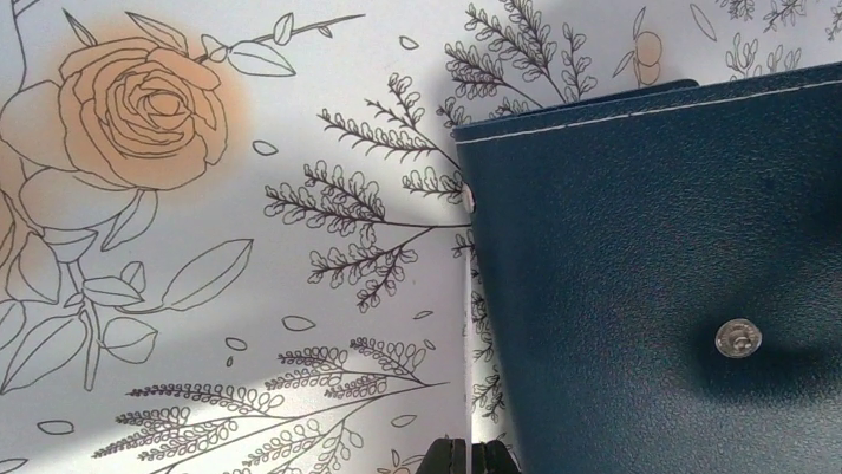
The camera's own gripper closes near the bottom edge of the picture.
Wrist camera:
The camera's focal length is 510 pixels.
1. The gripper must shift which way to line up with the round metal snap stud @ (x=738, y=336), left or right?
Right, I think.
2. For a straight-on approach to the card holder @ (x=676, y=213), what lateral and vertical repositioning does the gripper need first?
Slide 0.041 m to the right and 0.041 m up.
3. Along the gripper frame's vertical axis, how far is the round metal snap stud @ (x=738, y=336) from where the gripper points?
Approximately 0.015 m up.
